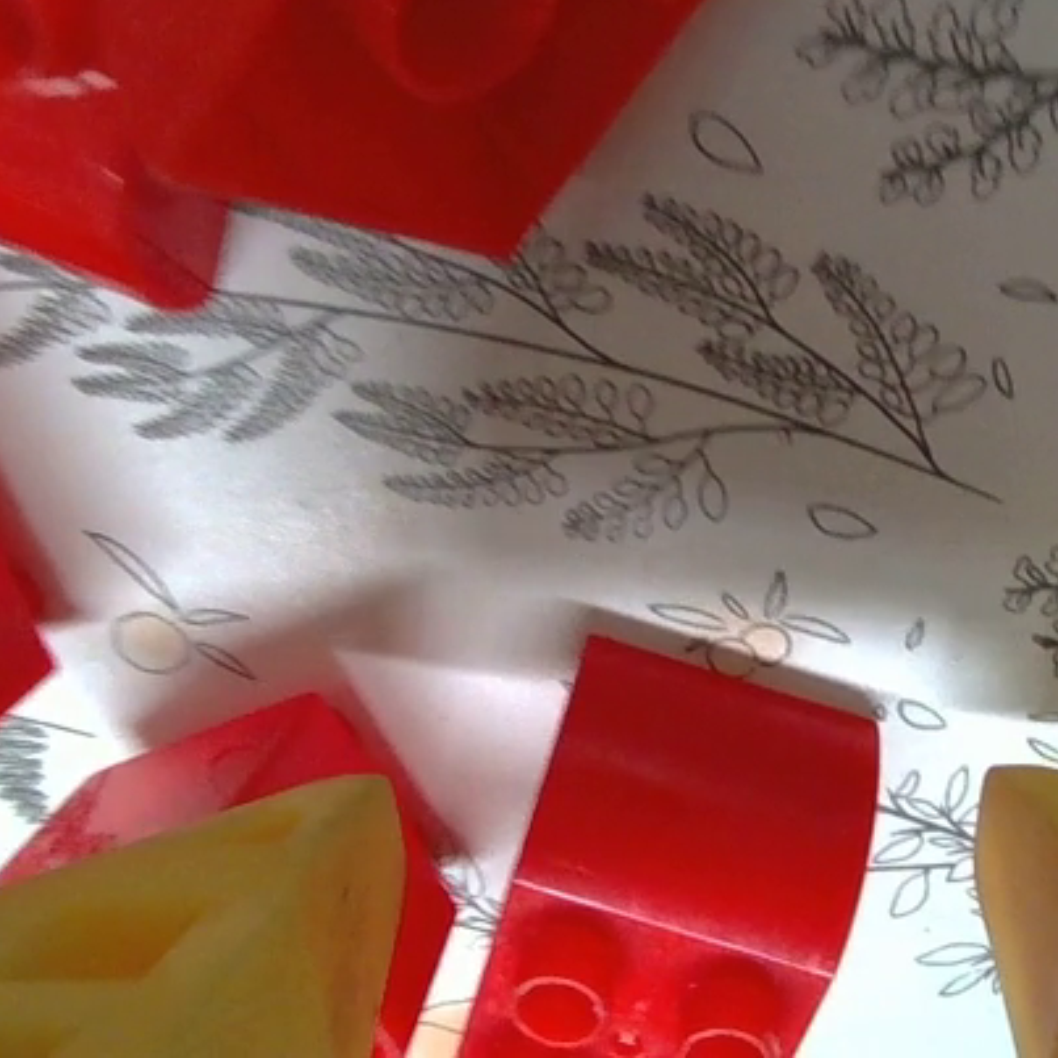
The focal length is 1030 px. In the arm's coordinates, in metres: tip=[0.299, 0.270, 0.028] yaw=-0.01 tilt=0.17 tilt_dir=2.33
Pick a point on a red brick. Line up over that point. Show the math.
Red brick: at (707, 833)
Going straight down, the gripper lands at: (690, 817)
Offset right in the image ≈ 0.001 m
Offset up in the image ≈ -0.002 m
Image right, in the arm's axes = (cos(yaw), sin(yaw)) = (cos(-0.01), sin(-0.01)) = (1.000, -0.010)
Image up, in the arm's axes = (-sin(yaw), cos(yaw)) = (0.010, 1.000)
Move = offset right × image right + offset up × image up = 0.001 × (1.000, -0.010) + (-0.002) × (0.010, 1.000) = (0.001, -0.002) m
Target = tip + move = (0.299, 0.270) + (0.001, -0.002) = (0.300, 0.268) m
Distance to move = √(0.001² + (-0.002)²) = 0.002 m
Lined up before moving (within 0.02 m)? 0.002 < 0.02, so yes
